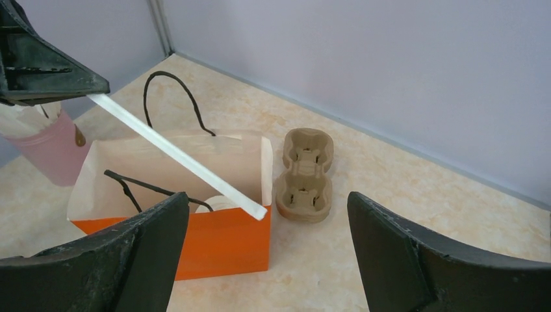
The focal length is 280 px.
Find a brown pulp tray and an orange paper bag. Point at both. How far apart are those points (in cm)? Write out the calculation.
Brown pulp tray: at (303, 183), depth ≈ 57.9 cm
Orange paper bag: at (226, 243), depth ≈ 37.6 cm
Gap in the image plane ≈ 13.7 cm
Depth gap = 57.9 - 37.6 = 20.3 cm
Total distance = √(gap in the image plane² + depth gap²) = √(13.7² + 20.3²) = 24.5 cm
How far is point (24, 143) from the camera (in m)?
0.501
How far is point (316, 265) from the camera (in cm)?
52.7
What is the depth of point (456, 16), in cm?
49.7
